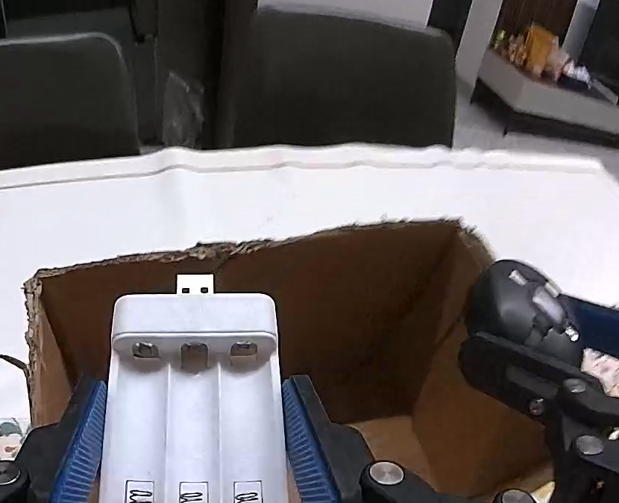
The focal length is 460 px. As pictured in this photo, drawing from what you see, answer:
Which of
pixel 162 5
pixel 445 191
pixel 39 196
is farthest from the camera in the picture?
pixel 162 5

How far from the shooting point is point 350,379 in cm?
33.3

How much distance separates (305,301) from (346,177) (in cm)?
29.2

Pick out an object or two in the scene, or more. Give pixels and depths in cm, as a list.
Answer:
- open cardboard box (385,332): 31.7 cm
- white battery charger (193,429): 10.1 cm

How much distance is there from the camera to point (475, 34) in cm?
249.7

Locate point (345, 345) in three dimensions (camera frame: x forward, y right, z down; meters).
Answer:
(0.306, 0.026, 0.062)

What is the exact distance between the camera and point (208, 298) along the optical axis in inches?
4.71

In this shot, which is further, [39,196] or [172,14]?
[172,14]

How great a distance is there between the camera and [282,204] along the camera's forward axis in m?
0.46

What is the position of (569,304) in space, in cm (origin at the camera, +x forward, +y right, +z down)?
(15.2, 10.0, 1.8)

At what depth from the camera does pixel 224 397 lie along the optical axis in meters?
0.11

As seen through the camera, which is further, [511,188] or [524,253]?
[511,188]

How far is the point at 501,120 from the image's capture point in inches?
95.60

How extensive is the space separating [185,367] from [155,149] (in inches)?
66.42

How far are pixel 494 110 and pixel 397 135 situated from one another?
6.833 feet

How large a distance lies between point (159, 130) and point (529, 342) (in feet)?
5.47

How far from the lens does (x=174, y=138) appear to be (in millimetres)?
1618

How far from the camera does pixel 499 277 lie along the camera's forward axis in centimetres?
14.8
